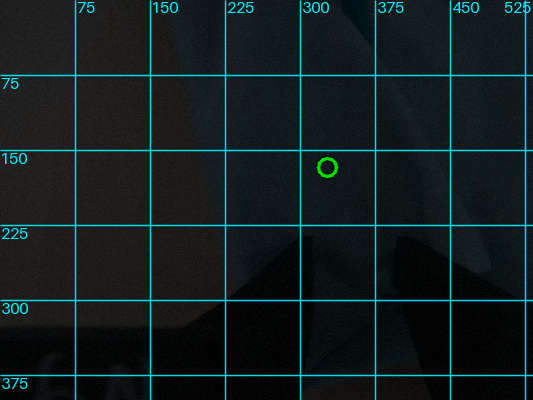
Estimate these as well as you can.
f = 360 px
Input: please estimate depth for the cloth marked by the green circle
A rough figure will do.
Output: 5 in
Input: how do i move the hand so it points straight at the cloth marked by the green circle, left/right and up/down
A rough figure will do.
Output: 0 in left / 1 in up
